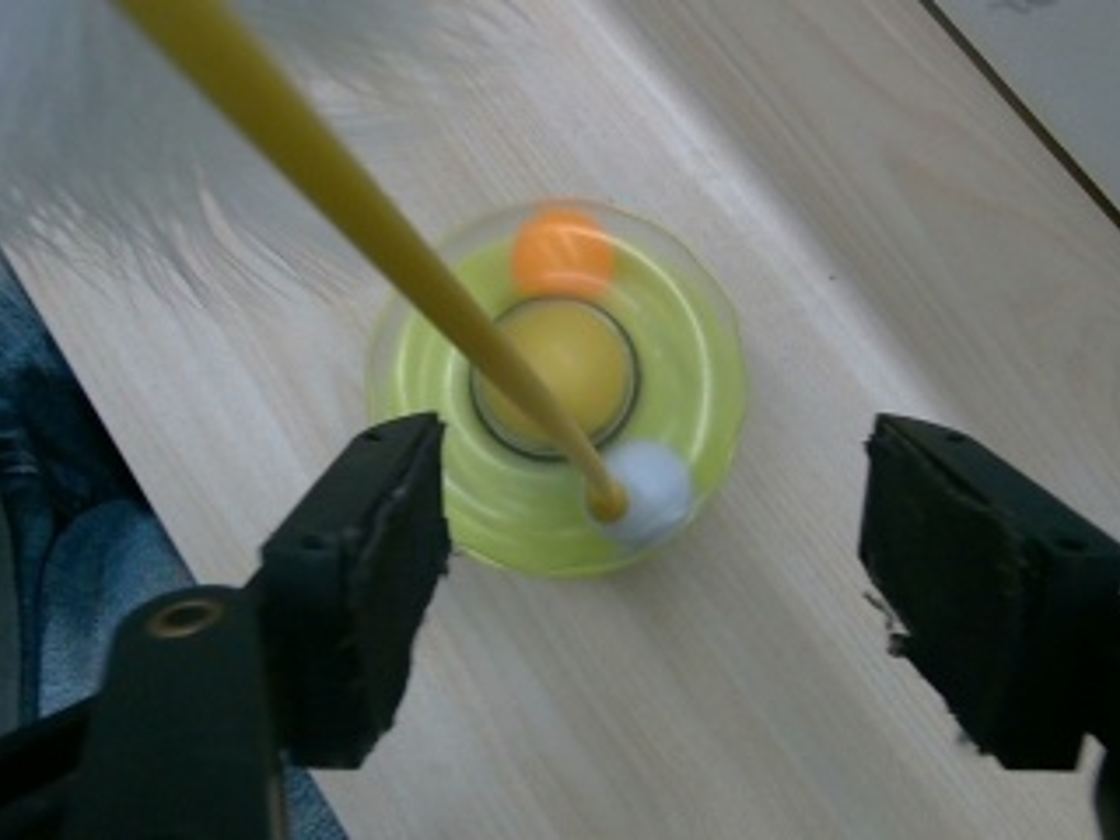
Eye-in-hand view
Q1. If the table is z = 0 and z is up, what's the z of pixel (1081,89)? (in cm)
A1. 2.6cm

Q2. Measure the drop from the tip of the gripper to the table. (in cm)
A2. 10.4cm

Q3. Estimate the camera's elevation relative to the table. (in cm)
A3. 21.6cm

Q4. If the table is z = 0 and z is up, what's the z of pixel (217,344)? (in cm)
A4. 0.0cm

